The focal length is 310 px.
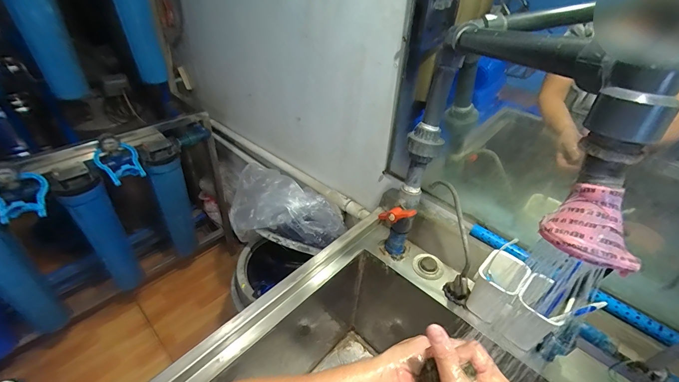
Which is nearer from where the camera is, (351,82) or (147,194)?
(351,82)

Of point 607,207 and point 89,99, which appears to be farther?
point 89,99

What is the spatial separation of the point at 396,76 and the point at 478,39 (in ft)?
0.873

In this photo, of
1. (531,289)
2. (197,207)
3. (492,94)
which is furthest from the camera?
(492,94)

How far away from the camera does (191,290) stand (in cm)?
167.4

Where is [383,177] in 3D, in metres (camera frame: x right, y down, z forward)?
(0.125, -0.039, 0.871)

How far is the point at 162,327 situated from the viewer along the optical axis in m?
1.536

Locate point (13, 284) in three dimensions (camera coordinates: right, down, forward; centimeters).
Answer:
(-107.8, 30.8, 102.1)

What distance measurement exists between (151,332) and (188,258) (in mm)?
386

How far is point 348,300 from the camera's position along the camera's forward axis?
33.56 inches

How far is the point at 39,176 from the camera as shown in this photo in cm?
89.4

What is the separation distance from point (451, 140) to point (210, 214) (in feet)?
4.733

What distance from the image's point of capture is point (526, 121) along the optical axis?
4.242 feet

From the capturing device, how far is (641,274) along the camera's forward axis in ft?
1.793

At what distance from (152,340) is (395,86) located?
1617mm

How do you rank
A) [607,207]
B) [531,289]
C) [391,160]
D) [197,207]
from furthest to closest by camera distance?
[197,207]
[391,160]
[531,289]
[607,207]

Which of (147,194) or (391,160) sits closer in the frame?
(391,160)

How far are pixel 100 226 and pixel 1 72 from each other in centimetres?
86.4

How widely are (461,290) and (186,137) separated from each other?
1.084 m

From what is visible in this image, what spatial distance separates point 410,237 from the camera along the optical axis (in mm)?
763

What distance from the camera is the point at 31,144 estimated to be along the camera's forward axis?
156.3 centimetres

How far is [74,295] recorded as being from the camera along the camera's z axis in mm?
1467

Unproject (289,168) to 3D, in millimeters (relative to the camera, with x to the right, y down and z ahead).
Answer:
(-186, -85, 1156)
